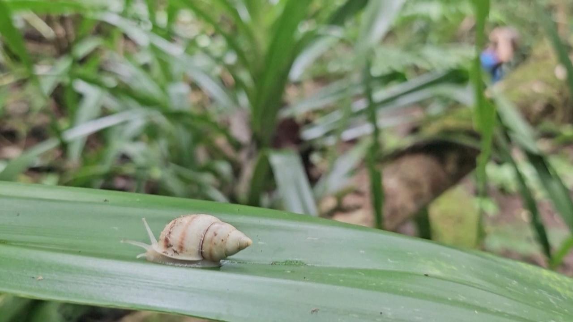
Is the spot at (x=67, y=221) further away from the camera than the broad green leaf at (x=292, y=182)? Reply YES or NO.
NO
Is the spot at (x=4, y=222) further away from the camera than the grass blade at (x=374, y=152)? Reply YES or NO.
NO
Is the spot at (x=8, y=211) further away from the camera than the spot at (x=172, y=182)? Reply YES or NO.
NO
